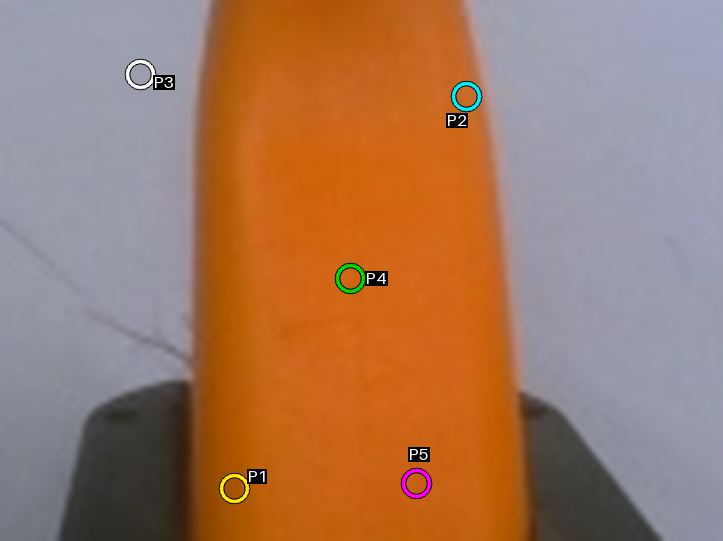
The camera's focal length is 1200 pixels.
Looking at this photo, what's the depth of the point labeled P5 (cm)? 8.0
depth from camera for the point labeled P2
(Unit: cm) 9.5
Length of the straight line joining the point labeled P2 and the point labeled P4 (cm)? 1.8
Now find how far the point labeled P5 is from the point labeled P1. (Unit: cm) 1.2
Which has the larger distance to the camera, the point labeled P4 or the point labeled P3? point labeled P3
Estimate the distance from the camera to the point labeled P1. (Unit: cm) 7.9
